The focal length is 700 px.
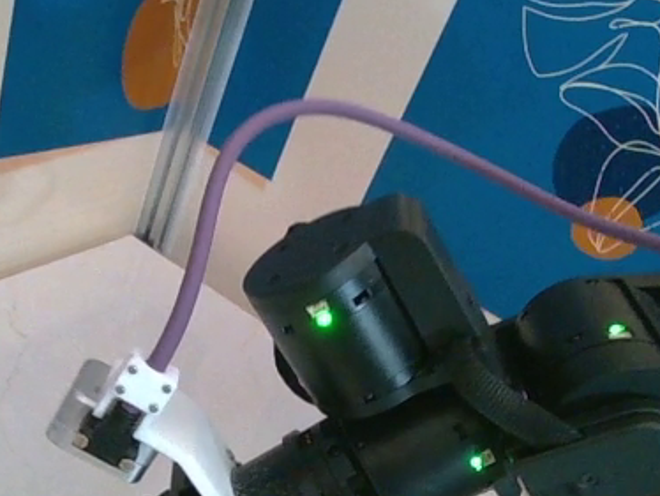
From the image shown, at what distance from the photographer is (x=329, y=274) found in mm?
231

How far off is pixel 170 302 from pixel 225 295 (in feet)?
0.445

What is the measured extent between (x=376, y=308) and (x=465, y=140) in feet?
1.682

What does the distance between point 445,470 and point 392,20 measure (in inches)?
22.13

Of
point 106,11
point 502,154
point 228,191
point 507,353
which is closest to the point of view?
point 507,353

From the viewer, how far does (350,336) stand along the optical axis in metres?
0.237

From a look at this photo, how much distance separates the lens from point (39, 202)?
0.692 m

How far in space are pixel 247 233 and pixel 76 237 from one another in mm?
203

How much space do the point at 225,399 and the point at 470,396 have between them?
17.56 inches

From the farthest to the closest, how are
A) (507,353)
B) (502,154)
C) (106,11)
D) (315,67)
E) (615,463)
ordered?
(315,67)
(502,154)
(106,11)
(507,353)
(615,463)

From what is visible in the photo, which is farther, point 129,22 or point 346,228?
point 129,22

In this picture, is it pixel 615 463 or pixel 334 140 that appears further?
pixel 334 140

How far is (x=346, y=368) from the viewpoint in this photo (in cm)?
24.1

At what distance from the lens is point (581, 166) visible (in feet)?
2.234

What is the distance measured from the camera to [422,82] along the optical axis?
0.726m

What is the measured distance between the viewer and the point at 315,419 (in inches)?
26.72

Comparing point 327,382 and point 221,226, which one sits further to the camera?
point 221,226

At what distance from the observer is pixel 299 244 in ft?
0.865

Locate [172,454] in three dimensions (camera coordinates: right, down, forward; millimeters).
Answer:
(-58, 76, 246)

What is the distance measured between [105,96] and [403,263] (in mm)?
555

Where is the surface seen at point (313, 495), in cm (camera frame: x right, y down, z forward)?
(-0.6, 9.4, 25.8)

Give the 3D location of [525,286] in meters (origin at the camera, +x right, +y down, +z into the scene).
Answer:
(0.197, 0.041, 0.727)

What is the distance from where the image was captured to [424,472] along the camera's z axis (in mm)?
255
